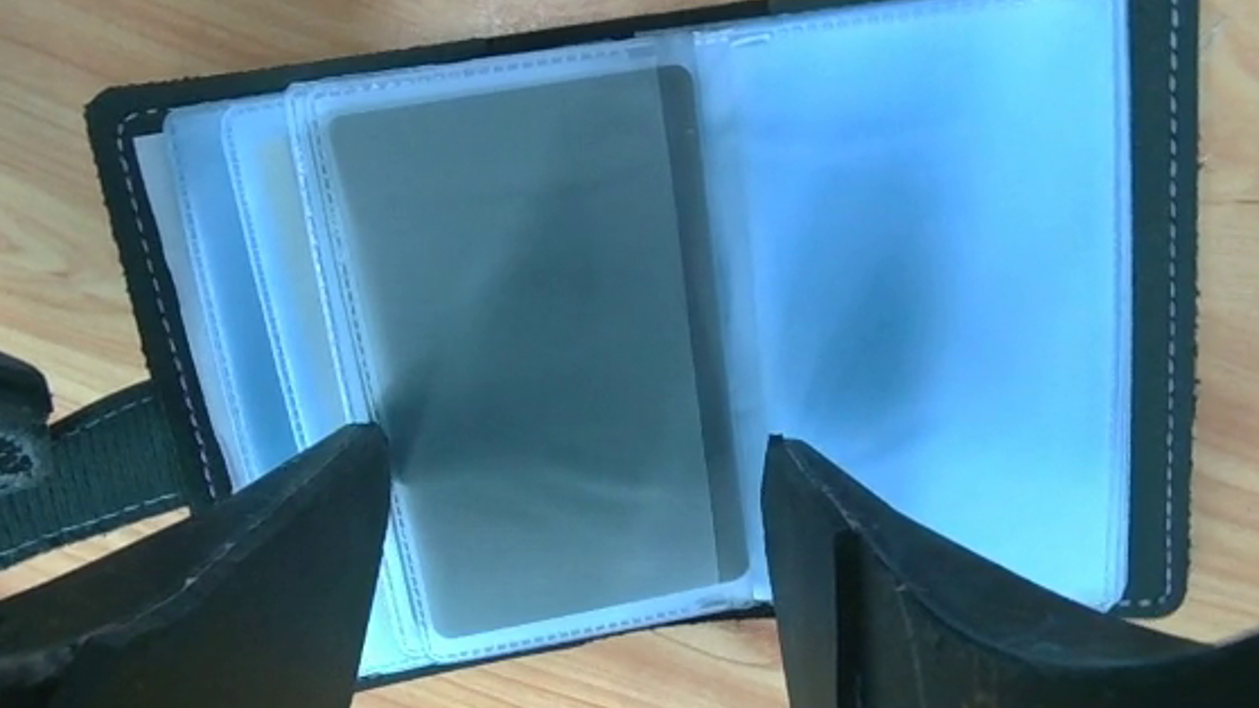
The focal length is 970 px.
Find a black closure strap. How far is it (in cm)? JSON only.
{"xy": [111, 485], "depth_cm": 14.0}
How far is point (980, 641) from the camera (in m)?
0.067
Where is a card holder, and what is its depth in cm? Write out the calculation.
Pixel: (610, 249)
Opposite edges: (191, 413), (1191, 272)
Size in the image = √((1191 − 191)² + (413 − 272)²) = 1010 px
True size ≈ 15.1 cm
Distance = focal length × true size ÷ size in the image = 970 × 15.1 ÷ 1010 = 14.5 cm
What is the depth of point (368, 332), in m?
0.144
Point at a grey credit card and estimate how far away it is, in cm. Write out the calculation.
Pixel: (517, 195)
Opposite edges: (504, 91), (583, 608)
Size in the image = √((583 − 504)² + (608 − 91)²) = 523 px
True size ≈ 8.3 cm
Distance = focal length × true size ÷ size in the image = 970 × 8.3 ÷ 523 = 15.4 cm
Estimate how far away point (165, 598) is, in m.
0.084
